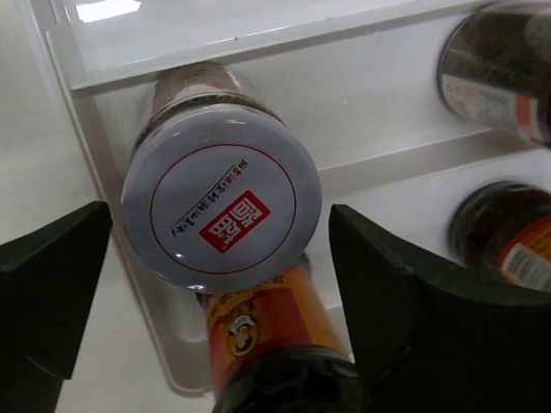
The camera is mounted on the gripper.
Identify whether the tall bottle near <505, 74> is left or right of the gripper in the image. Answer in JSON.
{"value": "right"}
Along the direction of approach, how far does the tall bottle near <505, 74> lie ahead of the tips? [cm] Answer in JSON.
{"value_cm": 5.9}
